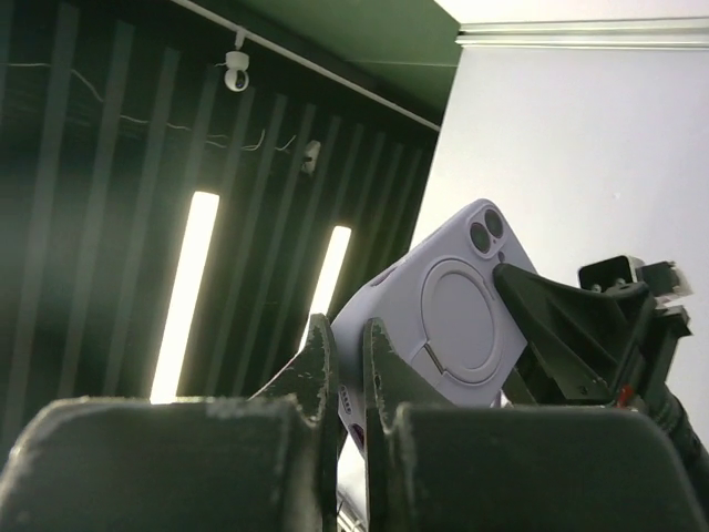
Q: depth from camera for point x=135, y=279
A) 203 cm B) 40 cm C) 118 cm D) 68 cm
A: A)
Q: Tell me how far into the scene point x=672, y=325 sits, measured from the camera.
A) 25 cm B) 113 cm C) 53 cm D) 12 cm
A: A)
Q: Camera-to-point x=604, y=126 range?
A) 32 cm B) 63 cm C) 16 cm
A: B)
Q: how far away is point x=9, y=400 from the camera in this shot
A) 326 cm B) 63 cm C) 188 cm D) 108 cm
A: C)
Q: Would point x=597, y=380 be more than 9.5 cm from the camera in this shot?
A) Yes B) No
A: A)
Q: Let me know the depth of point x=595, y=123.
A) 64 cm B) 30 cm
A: A)
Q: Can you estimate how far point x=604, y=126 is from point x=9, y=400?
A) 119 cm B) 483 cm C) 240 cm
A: C)
